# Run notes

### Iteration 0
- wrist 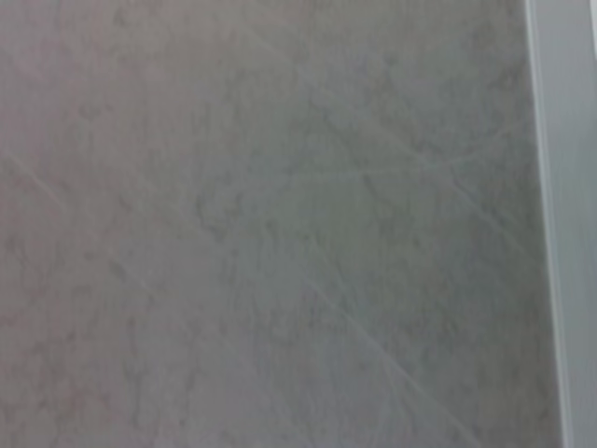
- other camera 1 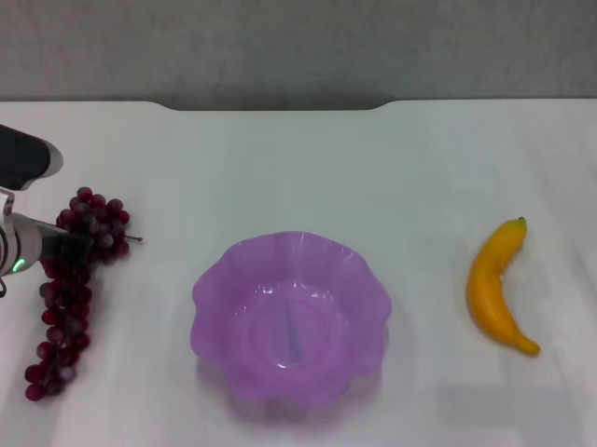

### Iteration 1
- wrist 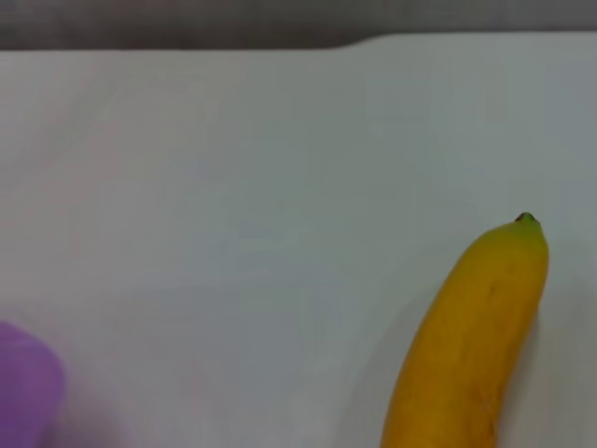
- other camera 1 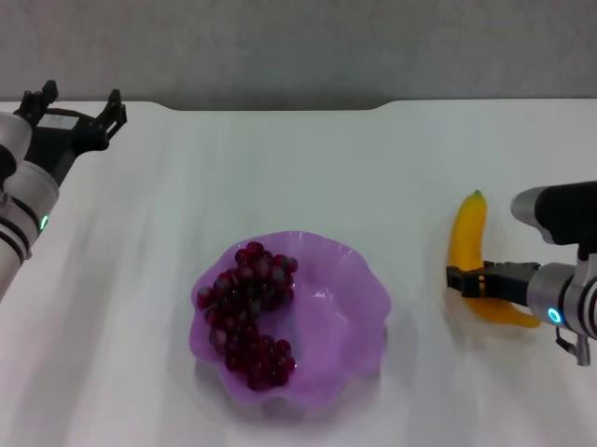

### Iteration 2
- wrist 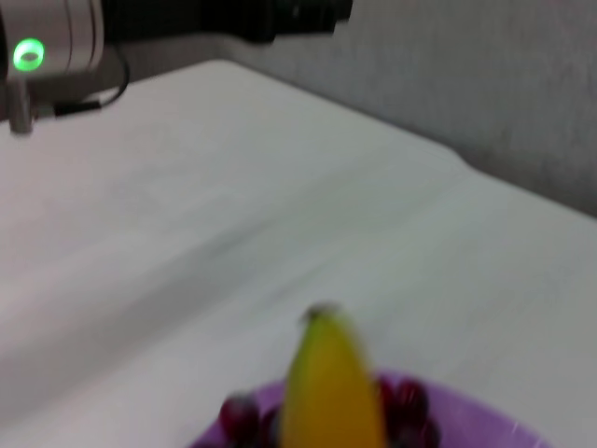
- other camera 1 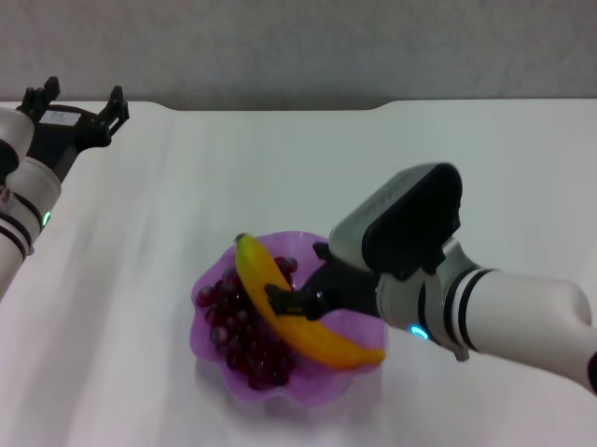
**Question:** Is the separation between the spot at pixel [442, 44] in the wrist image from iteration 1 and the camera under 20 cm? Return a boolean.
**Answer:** false

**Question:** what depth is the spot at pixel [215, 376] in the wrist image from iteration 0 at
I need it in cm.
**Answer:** approximately 50.0 cm

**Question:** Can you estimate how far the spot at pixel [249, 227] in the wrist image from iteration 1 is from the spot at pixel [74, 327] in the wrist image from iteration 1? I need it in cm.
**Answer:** approximately 11.5 cm

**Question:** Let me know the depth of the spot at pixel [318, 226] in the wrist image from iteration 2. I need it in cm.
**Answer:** approximately 51.9 cm

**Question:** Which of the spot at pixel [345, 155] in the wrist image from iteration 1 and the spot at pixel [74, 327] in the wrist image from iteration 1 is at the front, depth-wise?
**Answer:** the spot at pixel [74, 327] in the wrist image from iteration 1

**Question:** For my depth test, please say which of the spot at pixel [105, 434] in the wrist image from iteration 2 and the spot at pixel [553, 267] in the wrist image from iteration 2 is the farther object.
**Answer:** the spot at pixel [553, 267] in the wrist image from iteration 2

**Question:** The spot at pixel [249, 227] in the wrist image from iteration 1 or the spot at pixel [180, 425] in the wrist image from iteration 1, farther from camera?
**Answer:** the spot at pixel [249, 227] in the wrist image from iteration 1

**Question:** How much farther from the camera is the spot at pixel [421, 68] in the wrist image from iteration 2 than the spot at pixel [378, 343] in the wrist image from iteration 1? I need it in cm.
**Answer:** 34.3 cm

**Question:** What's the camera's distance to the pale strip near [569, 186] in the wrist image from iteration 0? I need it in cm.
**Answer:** approximately 52.4 cm

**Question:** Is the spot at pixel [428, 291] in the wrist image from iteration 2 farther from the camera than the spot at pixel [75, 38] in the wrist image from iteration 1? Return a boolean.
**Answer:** false

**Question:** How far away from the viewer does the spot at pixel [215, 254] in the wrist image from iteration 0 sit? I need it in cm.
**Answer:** approximately 51.5 cm

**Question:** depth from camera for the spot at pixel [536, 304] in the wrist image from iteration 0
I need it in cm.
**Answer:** approximately 51.5 cm

